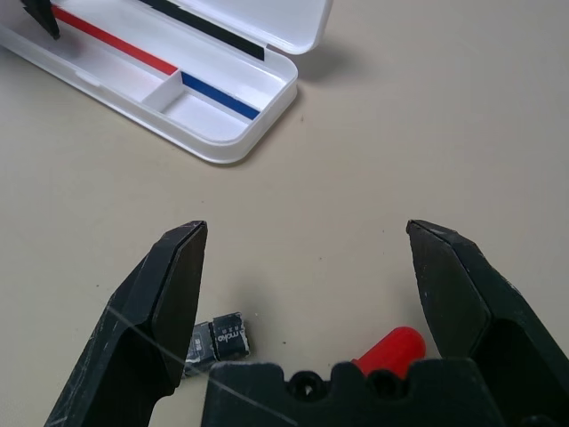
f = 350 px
Input: Figure out whether the spot at pixel (x=87, y=282) or the tray at (x=191, y=99) is nearer the camera.
Output: The spot at pixel (x=87, y=282) is the nearer one.
Input: does the spot at pixel (x=180, y=108) sit closer to the lens than the block at (x=218, y=338) does
(yes/no)
Output: No.
Input: Does the spot at pixel (x=42, y=361) or the spot at pixel (x=245, y=208) sit farther from the camera?
Output: Probably the spot at pixel (x=245, y=208).
Input: please estimate depth for the spot at pixel (x=133, y=202)
Output: Approximately 18.0 centimetres.
Input: What depth would a depth sensor at the camera report for the spot at pixel (x=130, y=107)?
Output: 19.9 centimetres or so.
